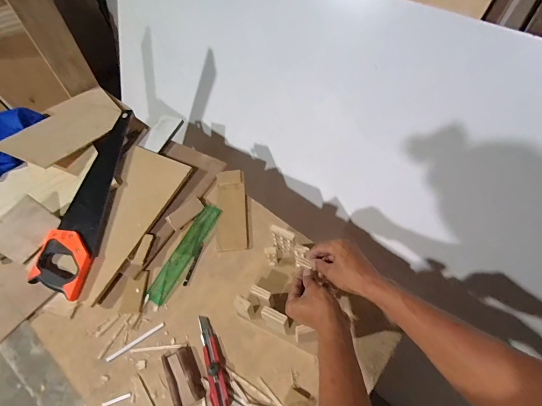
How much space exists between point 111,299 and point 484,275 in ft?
3.25

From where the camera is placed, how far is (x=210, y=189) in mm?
797

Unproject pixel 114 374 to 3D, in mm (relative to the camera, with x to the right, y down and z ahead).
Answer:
(-308, 339, 595)

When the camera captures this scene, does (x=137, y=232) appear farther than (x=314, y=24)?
No

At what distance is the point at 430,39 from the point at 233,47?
0.66 m

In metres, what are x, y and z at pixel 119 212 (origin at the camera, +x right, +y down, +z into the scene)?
(-0.367, 0.023, 0.733)

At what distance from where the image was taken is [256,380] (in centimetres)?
58.2

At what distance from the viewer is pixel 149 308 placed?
0.66m

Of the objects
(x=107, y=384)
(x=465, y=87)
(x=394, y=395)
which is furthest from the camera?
(x=394, y=395)

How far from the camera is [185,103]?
4.494 ft

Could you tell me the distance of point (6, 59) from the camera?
1433mm

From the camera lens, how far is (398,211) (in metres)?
0.98

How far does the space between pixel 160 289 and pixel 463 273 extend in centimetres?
85.5

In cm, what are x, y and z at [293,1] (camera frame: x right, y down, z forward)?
(7.0, -62.7, 93.6)

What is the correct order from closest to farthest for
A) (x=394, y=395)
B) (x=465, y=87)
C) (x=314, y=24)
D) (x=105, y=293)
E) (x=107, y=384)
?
(x=107, y=384)
(x=105, y=293)
(x=465, y=87)
(x=314, y=24)
(x=394, y=395)

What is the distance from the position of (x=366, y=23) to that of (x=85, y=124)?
85.9cm

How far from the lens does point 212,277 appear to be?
685mm

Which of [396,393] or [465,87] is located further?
[396,393]

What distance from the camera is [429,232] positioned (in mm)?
940

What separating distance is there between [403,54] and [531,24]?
0.27m

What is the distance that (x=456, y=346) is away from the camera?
360 mm

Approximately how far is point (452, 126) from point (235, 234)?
63.5 centimetres
